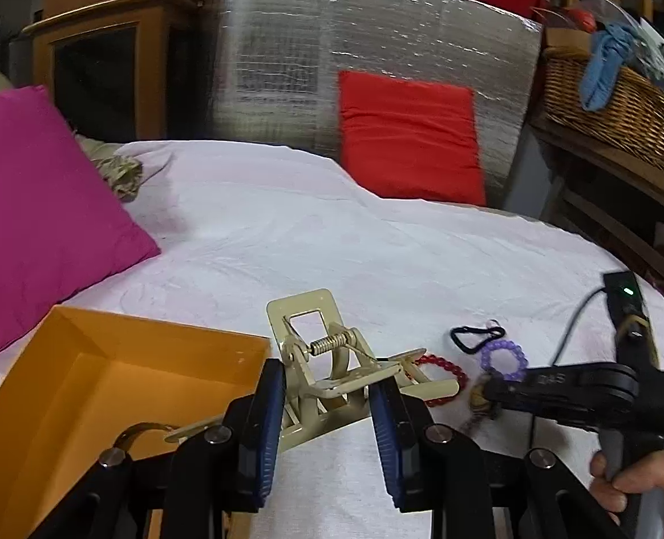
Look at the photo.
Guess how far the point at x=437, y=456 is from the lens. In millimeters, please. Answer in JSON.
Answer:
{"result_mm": 71}
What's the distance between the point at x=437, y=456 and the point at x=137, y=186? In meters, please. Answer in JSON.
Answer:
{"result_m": 0.59}
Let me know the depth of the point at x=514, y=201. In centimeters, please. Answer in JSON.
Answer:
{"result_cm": 118}
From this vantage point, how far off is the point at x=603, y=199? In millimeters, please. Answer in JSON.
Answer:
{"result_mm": 943}
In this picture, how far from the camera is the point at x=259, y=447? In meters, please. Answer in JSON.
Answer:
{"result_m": 0.07}
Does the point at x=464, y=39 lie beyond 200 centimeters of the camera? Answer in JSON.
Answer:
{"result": false}
